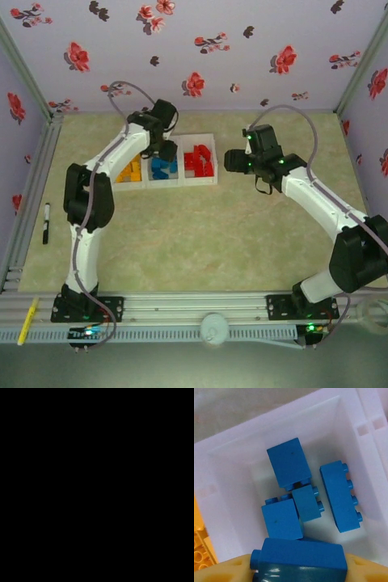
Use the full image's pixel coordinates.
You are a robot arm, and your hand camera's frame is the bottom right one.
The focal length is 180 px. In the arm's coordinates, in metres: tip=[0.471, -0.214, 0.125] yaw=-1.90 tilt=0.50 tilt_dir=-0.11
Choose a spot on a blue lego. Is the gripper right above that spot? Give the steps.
Blue lego: pixel (303, 555)
Where the gripper would land: (296, 552)
Gap right in the image ≈ 0.005 m
Gap up in the image ≈ 0.005 m
Image right, in the arm's axes = (cos(yaw), sin(yaw)) = (cos(-1.90), sin(-1.90)) = (-0.323, -0.946)
Image up, in the arm's axes = (-sin(yaw), cos(yaw)) = (0.946, -0.323)
Move = gap right × image right + gap up × image up = 0.005 × (-0.323, -0.946) + 0.005 × (0.946, -0.323) = (0.003, -0.006) m
Goal = tip + move = (0.471, -0.214) + (0.003, -0.006) = (0.474, -0.220) m
Length of the move = √(0.003² + (-0.006)²) = 0.007 m
Lined up (within 0.02 m)? 0.007 < 0.02, so yes
